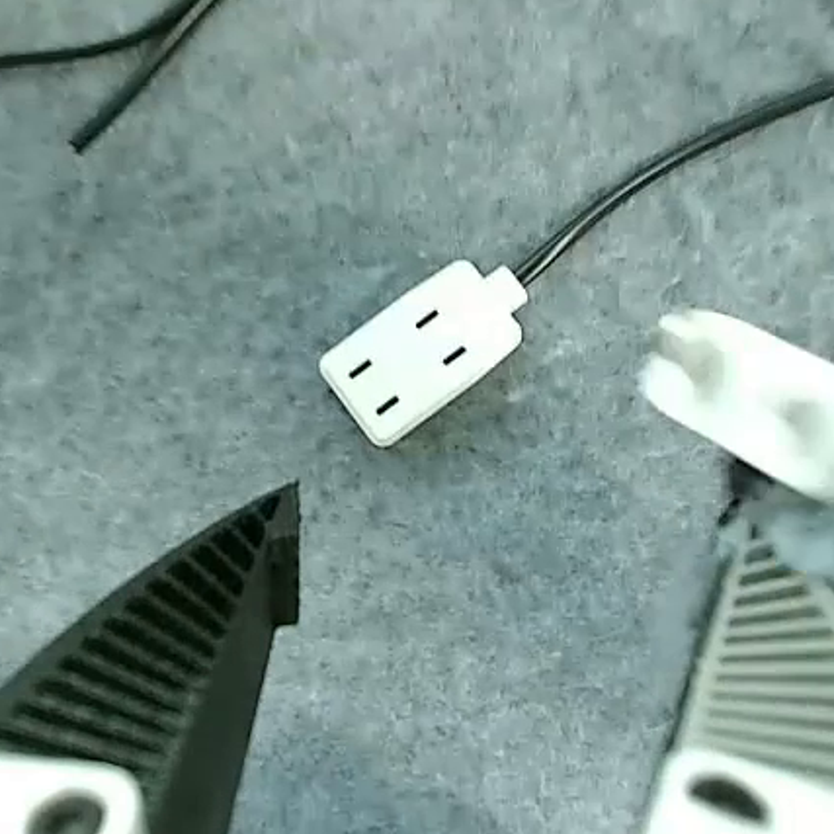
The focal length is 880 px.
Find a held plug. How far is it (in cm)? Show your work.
Location: (768, 405)
Edge pixels: (741, 460), (798, 347)
Size in pixels = sqrt((798 - 741)^2 + (460 - 347)^2) = 127 px
Physical size ≈ 1.5 cm
Distance = focal length * physical size / size in pixels = 880 * 1.5 / 127 = 10.4 cm
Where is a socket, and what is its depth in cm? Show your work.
Location: (420, 350)
Edge pixels: (347, 408), (518, 279)
Size in pixels = sqrt((518 - 347)^2 + (408 - 279)^2) = 214 px
Physical size ≈ 5.7 cm
Distance = focal length * physical size / size in pixels = 880 * 5.7 / 214 = 23.4 cm
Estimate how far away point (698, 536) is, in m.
0.242
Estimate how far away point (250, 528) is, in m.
0.126
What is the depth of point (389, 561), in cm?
25.3
